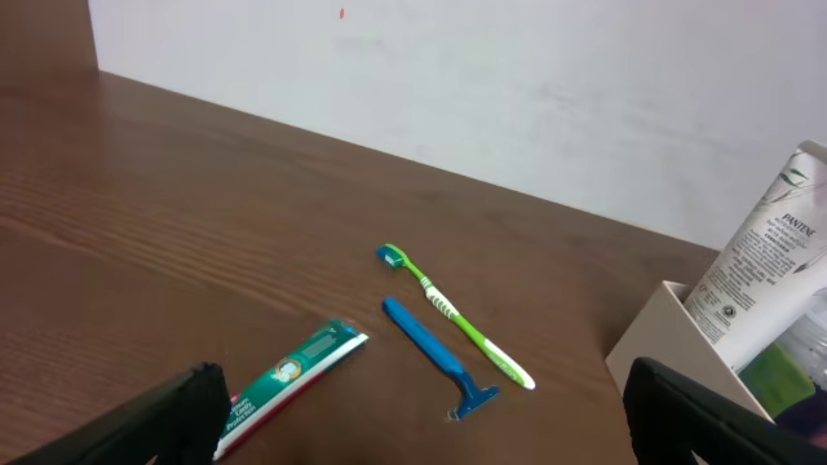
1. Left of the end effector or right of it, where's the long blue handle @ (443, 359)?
I'd say right.
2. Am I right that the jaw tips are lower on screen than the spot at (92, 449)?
No.
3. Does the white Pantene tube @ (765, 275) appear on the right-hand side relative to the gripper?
Yes.
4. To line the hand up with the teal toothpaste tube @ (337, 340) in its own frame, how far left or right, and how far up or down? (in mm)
The alignment correction needed for the teal toothpaste tube @ (337, 340) in the gripper's own frame is 55 millimeters left and 125 millimeters down.
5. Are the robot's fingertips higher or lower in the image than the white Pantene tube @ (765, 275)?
The robot's fingertips are lower in the image.
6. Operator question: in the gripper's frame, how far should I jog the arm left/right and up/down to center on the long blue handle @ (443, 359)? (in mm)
To center the long blue handle @ (443, 359) on the tool axis, the gripper moves 19 millimeters right and 140 millimeters down.
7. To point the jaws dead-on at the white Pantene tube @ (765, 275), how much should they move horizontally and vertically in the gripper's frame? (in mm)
The in-plane displacement from the gripper axis to the white Pantene tube @ (765, 275) amounts to 211 millimeters right and 61 millimeters down.
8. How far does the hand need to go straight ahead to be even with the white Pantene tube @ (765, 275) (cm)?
About 14.4 centimeters, forward only.
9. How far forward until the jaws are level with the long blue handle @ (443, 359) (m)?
Looks like 0.158 meters.
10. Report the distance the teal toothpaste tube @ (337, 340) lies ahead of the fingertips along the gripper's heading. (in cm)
Looks like 16.1 centimeters.
